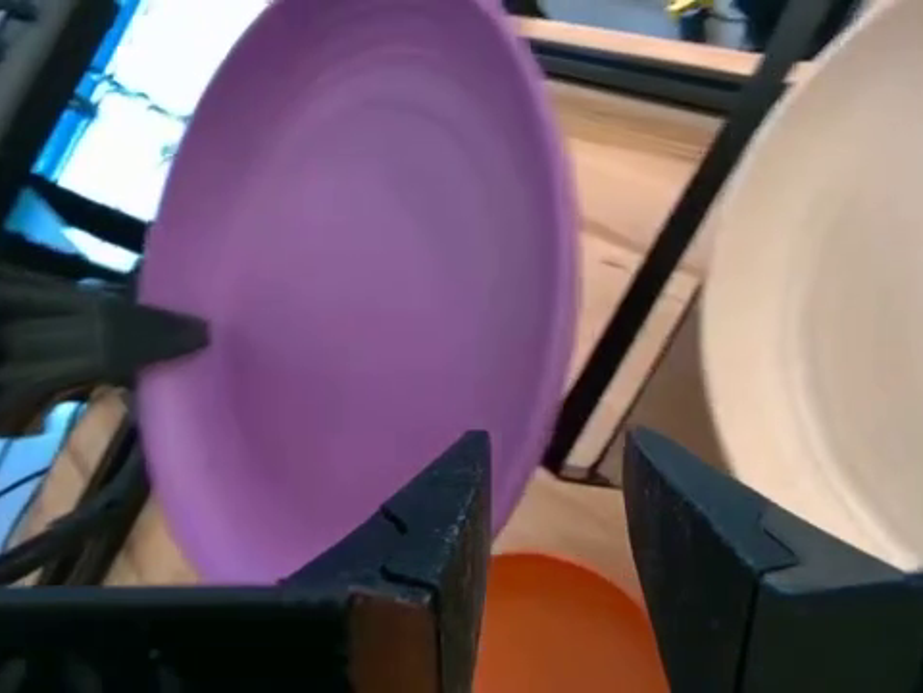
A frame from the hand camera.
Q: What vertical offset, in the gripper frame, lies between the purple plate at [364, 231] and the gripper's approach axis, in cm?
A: Up by 2.0 cm.
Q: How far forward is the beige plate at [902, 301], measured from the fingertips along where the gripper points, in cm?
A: Approx. 7.4 cm.
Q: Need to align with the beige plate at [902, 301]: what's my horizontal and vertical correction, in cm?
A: Right by 10.4 cm / up by 0.7 cm.
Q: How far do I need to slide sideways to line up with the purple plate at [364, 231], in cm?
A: Left by 5.5 cm.
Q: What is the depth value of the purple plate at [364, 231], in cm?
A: Approx. 20.5 cm.
